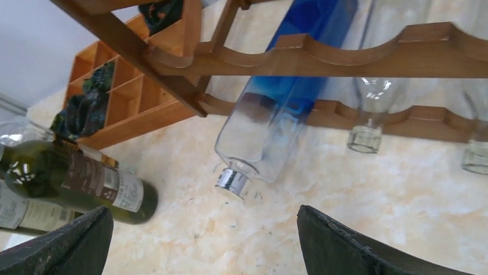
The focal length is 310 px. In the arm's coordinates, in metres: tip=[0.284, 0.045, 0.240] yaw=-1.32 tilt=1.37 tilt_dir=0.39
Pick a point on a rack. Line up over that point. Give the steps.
Rack: at (432, 50)
Going straight down, the gripper lands at: (328, 269)
Gap right in the picture ≈ 0.121 m
Gap up in the picture ≈ 0.106 m
Picture right, in the arm's axes = (cos(yaw), sin(yaw)) = (cos(-1.32), sin(-1.32)) = (0.248, -0.969)
Picture up, in the arm's axes = (-sin(yaw), cos(yaw)) = (0.969, 0.248)
Move = gap right · picture right + gap up · picture up = 0.121 · (0.248, -0.969) + 0.106 · (0.969, 0.248) = (0.133, -0.091) m
Target = tip + move = (0.284, 0.045) + (0.133, -0.091) = (0.417, -0.046) m
Length of the move = √(0.133² + (-0.091)²) = 0.161 m
Already lined up (within 0.02 m)? 0.161 ≥ 0.02, so no
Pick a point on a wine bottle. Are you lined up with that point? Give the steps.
Wine bottle: at (15, 131)
Going straight down, the gripper lands at: (328, 269)
Gap right in the picture ≈ -0.310 m
Gap up in the picture ≈ 0.165 m
Picture right, in the arm's axes = (cos(yaw), sin(yaw)) = (cos(-1.32), sin(-1.32)) = (0.248, -0.969)
Picture up, in the arm's axes = (-sin(yaw), cos(yaw)) = (0.969, 0.248)
Move = gap right · picture right + gap up · picture up = -0.310 · (0.248, -0.969) + 0.165 · (0.969, 0.248) = (0.083, 0.341) m
Target = tip + move = (0.284, 0.045) + (0.083, 0.341) = (0.367, 0.386) m
Length of the move = √(0.083² + 0.341²) = 0.351 m
Lined up (within 0.02 m)? 0.351 ≥ 0.02, so no
